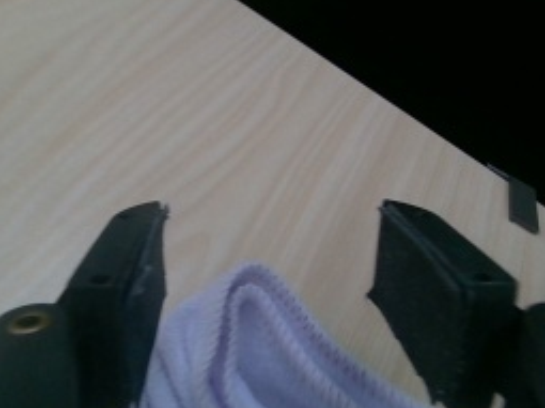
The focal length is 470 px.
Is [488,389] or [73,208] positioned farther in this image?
[73,208]

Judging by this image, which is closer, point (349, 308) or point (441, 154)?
point (349, 308)

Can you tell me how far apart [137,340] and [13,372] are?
0.079 ft

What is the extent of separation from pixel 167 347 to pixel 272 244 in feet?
0.253

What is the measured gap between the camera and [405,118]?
0.343 meters

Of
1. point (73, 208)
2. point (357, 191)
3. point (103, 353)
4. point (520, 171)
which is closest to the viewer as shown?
point (103, 353)

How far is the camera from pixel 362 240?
0.255m

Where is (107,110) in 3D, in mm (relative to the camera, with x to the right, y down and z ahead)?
(-86, -49, 236)

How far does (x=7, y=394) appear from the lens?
5.0cm

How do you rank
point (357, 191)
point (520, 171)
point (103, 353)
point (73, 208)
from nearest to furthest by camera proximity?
point (103, 353), point (73, 208), point (357, 191), point (520, 171)

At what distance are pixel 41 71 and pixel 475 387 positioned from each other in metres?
0.240

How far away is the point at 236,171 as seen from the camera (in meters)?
0.247

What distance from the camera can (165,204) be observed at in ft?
0.711

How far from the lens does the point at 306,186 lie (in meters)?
0.262

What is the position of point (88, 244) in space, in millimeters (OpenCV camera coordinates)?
(-77, 17, 188)

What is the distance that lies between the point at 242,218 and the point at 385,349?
0.091 m

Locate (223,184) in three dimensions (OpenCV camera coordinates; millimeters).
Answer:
(-26, -10, 238)

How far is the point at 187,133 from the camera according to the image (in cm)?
24.9

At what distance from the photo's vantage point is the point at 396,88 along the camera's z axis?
0.388 m

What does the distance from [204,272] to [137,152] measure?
71mm

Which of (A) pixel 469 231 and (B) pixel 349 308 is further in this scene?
(A) pixel 469 231

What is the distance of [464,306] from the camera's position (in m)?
0.074

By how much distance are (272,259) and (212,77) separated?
126 mm
